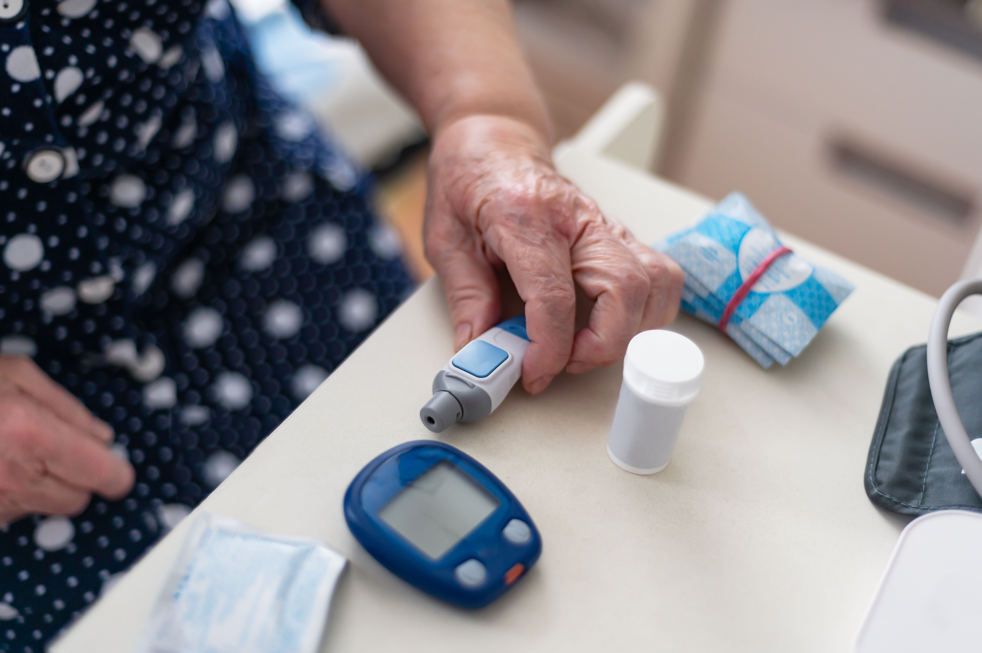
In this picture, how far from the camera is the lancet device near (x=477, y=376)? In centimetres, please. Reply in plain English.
About 39.8 cm from the camera.

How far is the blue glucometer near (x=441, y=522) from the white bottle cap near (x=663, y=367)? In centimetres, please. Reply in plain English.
Looks like 9.3 cm.

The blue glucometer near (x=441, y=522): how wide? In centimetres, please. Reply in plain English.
My estimate is 4.6 cm.

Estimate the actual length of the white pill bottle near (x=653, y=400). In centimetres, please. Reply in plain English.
5.1 cm, roughly.

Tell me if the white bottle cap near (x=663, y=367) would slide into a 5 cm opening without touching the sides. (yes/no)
yes

